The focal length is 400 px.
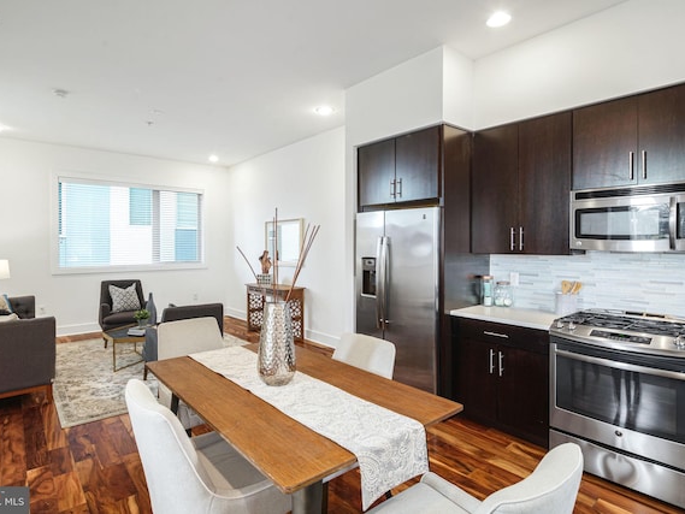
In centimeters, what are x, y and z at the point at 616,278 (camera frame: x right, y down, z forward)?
(193, 15, 286)

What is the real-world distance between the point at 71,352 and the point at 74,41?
383 cm

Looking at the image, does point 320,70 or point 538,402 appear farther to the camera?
point 320,70

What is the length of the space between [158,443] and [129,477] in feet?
5.26

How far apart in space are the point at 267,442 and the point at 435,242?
7.16ft

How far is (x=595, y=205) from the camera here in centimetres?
267

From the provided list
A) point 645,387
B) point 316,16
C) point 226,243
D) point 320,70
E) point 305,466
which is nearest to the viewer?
point 305,466

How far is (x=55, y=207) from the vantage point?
5886 millimetres

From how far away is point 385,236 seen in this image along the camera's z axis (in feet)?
11.2

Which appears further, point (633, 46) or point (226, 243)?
point (226, 243)

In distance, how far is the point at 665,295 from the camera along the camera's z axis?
8.68 feet

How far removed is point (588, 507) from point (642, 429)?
1.73ft

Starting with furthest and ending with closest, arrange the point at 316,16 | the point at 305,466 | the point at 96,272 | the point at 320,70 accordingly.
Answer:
the point at 96,272 → the point at 320,70 → the point at 316,16 → the point at 305,466

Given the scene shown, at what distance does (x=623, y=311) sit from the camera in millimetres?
2793

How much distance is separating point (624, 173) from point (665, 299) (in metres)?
0.86

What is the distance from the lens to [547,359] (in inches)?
106

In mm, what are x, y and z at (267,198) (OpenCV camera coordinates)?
(-1249, -983, 6591)

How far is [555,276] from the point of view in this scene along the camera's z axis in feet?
10.4

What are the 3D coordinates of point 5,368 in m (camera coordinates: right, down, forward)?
(-2.74, 0.91, 3.15)

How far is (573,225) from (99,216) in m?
6.59

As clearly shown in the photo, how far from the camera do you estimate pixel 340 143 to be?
5.19 m

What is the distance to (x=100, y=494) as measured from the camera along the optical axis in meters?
2.20

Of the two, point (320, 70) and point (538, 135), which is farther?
point (320, 70)
